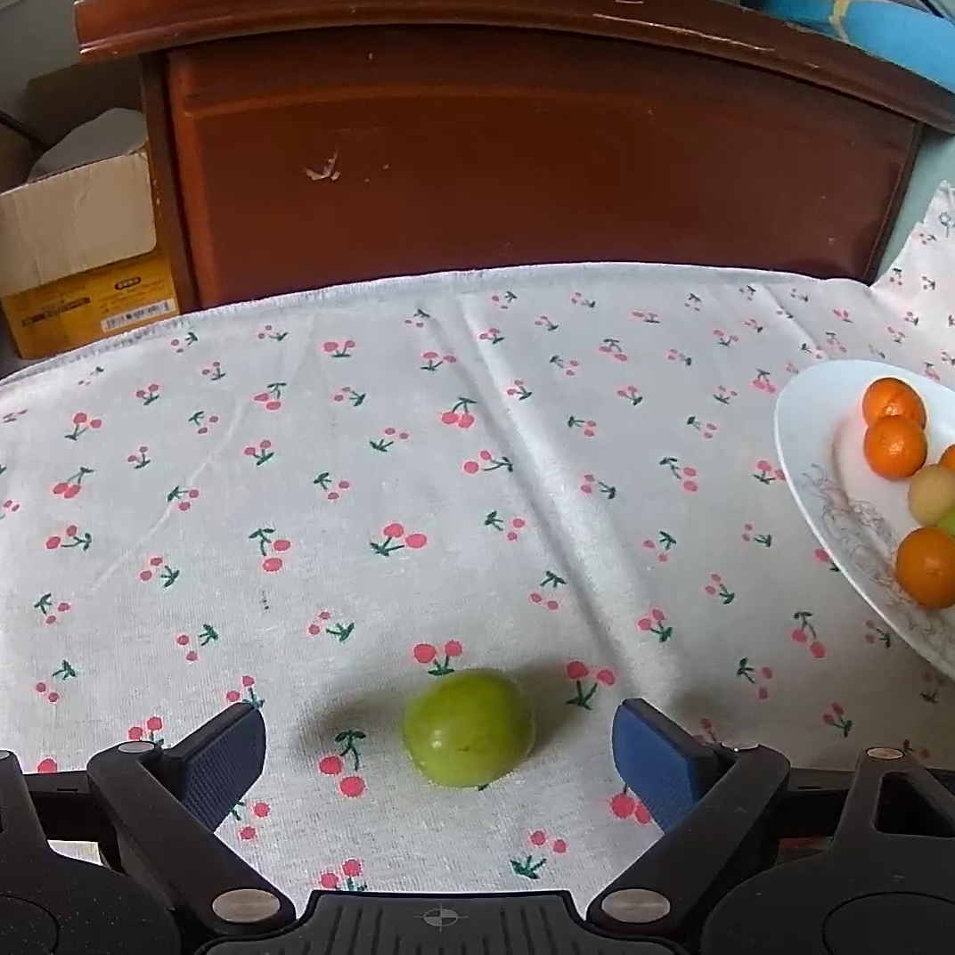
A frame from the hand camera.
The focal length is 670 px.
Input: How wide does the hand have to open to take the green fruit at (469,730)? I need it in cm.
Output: 3.1 cm.
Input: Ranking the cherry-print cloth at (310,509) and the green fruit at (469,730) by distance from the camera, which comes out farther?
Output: The cherry-print cloth.
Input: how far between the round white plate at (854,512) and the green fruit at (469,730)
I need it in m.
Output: 0.183 m.
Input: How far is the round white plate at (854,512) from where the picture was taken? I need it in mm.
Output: 227 mm.
